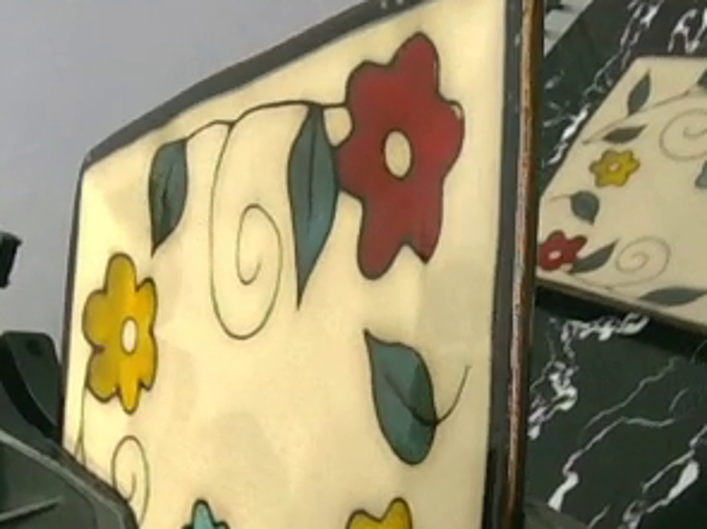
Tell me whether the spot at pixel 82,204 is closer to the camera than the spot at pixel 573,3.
yes
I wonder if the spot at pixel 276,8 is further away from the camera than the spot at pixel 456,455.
yes
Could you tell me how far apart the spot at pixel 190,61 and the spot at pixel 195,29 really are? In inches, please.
0.9 inches
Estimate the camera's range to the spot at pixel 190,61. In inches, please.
30.3 inches
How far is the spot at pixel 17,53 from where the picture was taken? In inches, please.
27.0 inches
